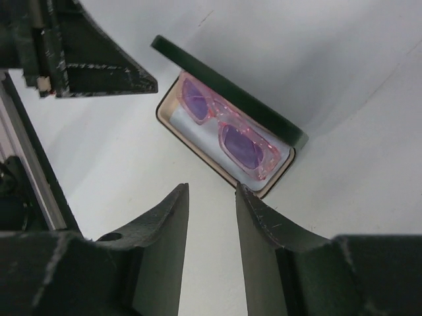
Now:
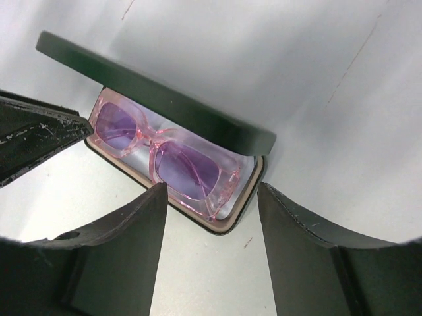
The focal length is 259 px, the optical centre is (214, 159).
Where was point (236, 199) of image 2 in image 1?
[271, 176]
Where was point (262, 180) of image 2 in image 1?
[291, 165]
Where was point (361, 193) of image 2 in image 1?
[362, 185]
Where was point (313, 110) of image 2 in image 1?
[338, 121]
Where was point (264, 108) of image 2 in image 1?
[302, 114]
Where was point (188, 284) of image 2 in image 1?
[223, 234]
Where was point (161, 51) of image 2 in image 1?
[227, 56]
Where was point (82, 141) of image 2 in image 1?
[150, 116]
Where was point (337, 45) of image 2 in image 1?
[364, 76]
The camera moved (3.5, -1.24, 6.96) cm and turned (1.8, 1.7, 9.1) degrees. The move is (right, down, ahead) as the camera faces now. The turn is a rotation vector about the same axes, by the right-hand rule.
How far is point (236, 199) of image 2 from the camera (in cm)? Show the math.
Same point in image 1: (271, 176)
Lens distortion: small
Without the rotation = (271, 176) rotated by (-1.8, -1.7, -9.1) degrees = (266, 175)
Shift in x = 266 - 236 = 30 px
Pixels from centre = 266 - 214 = 52 px
Depth = (focal length × move right - pixels from centre × move ahead) / shift = (259 × 3.5 - 52 × 6.96) / 30 = (906.5 - 361.92) / 30 = 544.58 / 30 = 18.2 cm
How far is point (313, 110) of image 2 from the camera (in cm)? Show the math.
Same point in image 1: (338, 121)
Lens distortion: small
Without the rotation = (338, 121) rotated by (-1.8, -1.7, -9.1) degrees = (321, 112)
Shift in x = 321 - 313 = 8 px, too small to triangulate
Depth by eye ≈ 17.6 cm
